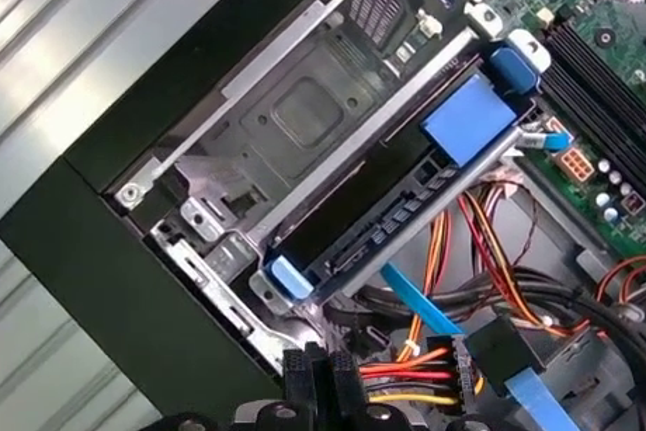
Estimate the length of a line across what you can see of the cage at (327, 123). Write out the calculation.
Real span ≈ 8.2 cm
Opposite edges: (258, 51), (416, 217)
Span in the image = sqrt((416 - 258)^2 + (217 - 51)^2) = 229 px
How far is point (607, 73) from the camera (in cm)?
31.9
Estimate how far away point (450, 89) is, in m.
0.194
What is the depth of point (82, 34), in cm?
36.2
